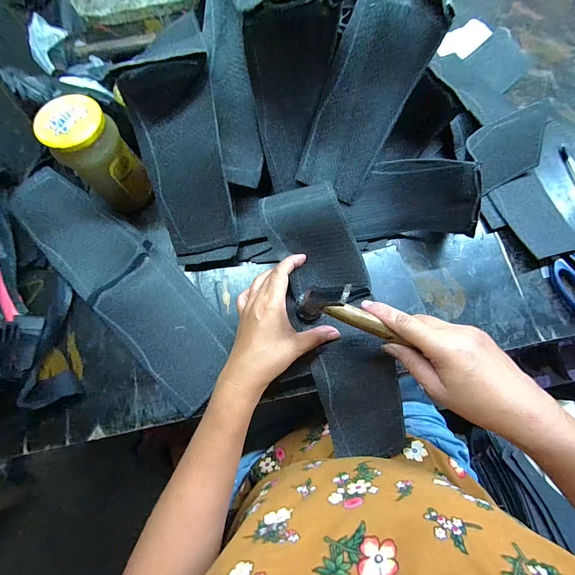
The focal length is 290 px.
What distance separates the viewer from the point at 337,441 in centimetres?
34.9

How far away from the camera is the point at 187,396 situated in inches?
13.72

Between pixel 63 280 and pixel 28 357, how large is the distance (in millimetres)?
102

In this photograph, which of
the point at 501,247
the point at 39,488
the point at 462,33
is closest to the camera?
the point at 501,247

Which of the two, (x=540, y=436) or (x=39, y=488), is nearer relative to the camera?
(x=540, y=436)

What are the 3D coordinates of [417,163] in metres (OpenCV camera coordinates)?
(0.159, -0.152, 0.345)

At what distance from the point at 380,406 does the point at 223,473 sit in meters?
0.183

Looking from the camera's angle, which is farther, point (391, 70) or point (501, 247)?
point (501, 247)

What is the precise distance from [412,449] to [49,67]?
0.818 m

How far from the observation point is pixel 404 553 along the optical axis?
0.601 feet

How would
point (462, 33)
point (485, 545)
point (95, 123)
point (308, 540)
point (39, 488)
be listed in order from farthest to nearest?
point (39, 488), point (462, 33), point (95, 123), point (308, 540), point (485, 545)

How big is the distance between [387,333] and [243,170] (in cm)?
25.4

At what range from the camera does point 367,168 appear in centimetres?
36.2

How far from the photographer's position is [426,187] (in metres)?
0.360

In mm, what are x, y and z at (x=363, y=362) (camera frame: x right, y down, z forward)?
(88, 86, 329)

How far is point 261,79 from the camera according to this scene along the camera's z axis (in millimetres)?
308

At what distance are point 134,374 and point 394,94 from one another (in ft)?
1.508

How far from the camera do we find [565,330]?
14.29 inches

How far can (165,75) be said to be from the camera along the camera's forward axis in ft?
0.929

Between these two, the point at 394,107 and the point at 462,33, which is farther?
the point at 462,33

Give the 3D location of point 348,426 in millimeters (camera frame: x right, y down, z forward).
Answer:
(73, 167, 342)

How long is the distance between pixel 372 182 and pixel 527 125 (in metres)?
0.222

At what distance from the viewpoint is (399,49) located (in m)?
0.301
